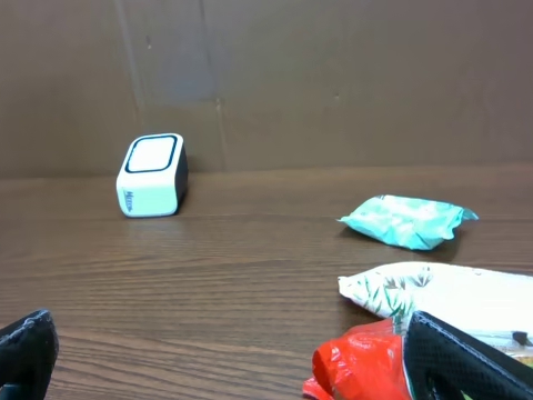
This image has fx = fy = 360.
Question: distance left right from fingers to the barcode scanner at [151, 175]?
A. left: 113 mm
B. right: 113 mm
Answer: A. left: 113 mm

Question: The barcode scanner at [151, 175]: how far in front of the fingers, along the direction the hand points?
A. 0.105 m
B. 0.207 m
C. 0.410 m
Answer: C. 0.410 m

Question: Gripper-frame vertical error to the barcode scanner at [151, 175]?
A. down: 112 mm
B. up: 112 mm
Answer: A. down: 112 mm

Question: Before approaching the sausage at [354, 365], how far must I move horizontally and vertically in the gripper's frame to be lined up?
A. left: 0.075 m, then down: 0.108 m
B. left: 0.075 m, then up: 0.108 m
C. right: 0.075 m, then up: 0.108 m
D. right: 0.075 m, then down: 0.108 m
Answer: D. right: 0.075 m, then down: 0.108 m

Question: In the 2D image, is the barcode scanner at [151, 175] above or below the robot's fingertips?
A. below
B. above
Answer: B. above

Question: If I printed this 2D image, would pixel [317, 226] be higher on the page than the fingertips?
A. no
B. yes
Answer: B. yes

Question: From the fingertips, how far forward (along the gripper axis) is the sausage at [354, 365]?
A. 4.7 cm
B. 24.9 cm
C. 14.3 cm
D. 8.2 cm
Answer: D. 8.2 cm

